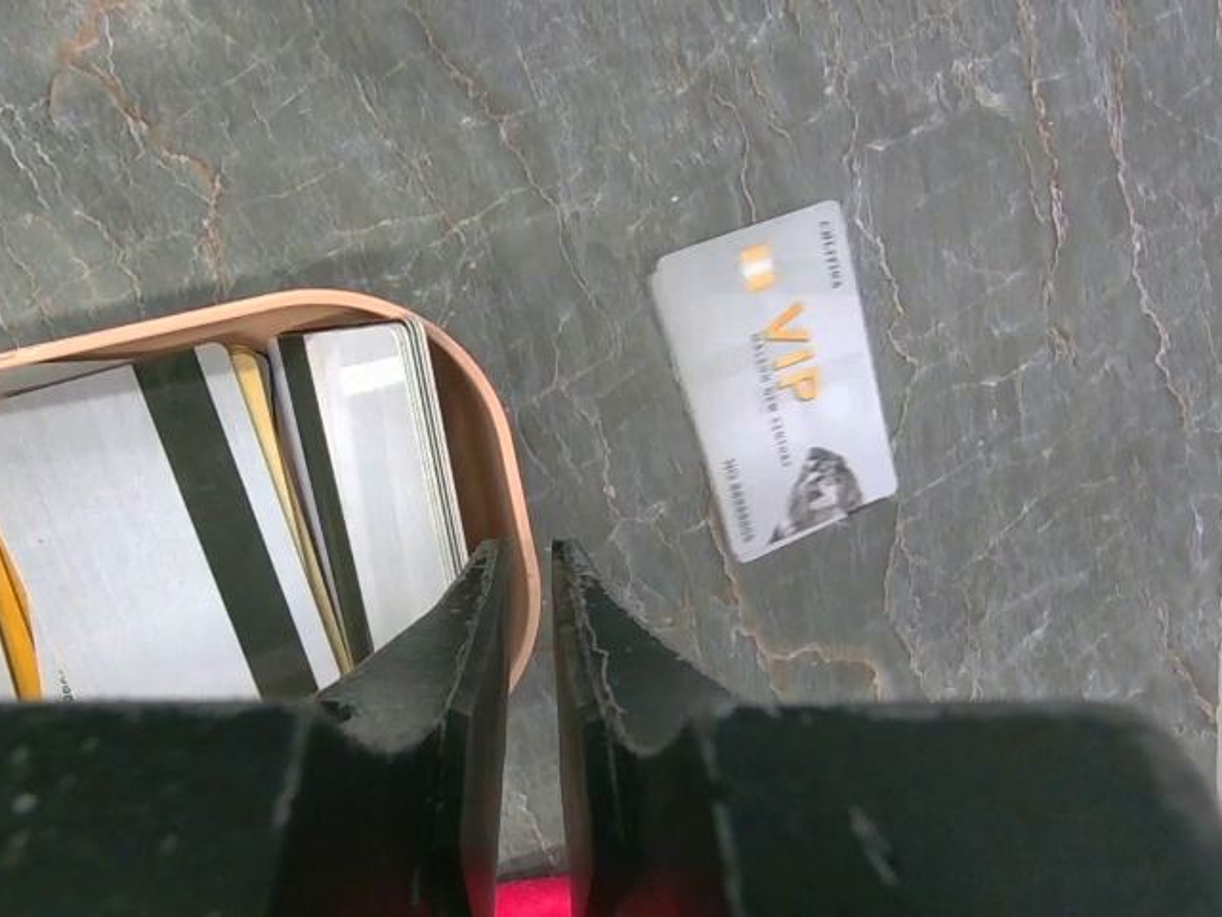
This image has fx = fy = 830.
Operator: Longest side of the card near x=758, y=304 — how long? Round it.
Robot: ~9 cm
